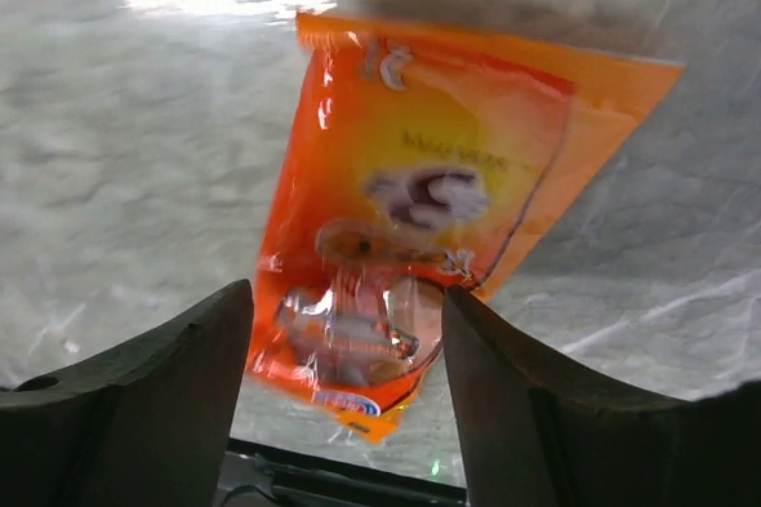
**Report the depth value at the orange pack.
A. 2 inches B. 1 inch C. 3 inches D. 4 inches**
D. 4 inches

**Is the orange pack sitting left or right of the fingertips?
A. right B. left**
A. right

